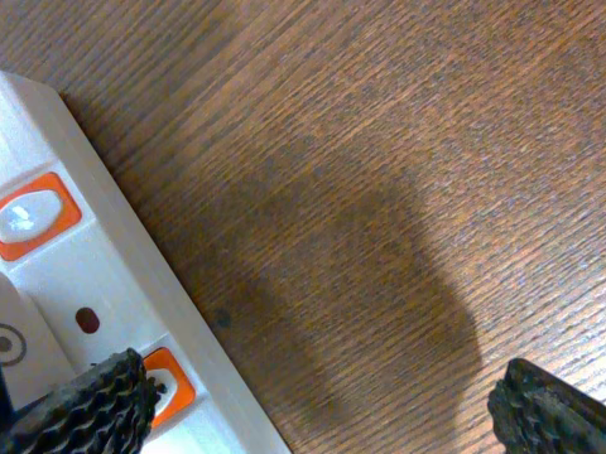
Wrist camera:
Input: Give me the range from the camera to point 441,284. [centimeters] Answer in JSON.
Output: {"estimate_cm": 10.8}
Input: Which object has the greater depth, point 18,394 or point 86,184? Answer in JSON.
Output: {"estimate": "point 86,184"}
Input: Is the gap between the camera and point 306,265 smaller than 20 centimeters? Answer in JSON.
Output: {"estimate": true}
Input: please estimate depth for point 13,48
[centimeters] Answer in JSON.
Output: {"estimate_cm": 13.9}
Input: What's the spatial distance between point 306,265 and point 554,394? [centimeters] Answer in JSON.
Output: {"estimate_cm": 6.7}
